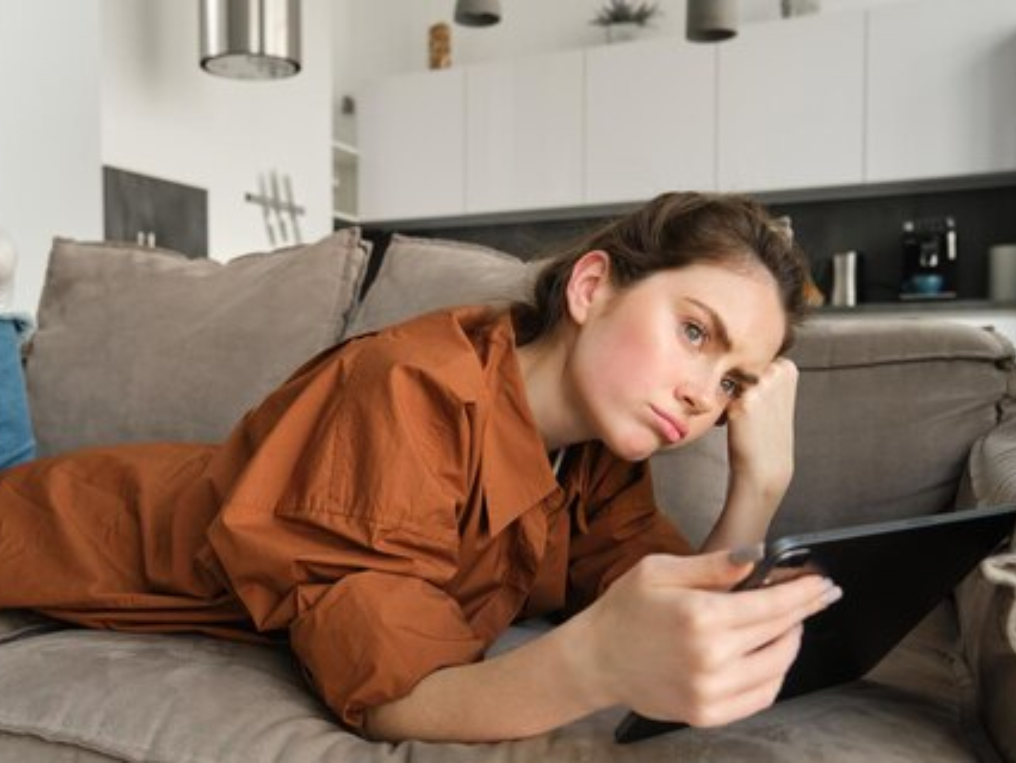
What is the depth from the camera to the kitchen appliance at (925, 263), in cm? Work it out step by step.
Edges: (929, 218), (929, 299)
Actual span parallel to the image plane ≈ 31.6 cm
Span in pixels = 299 − 218 = 81 px
Focal length ≈ 1220 px
Distance = focal length × actual span ÷ span in pixels = 1220 × 31.6 ÷ 81 = 476.0 cm
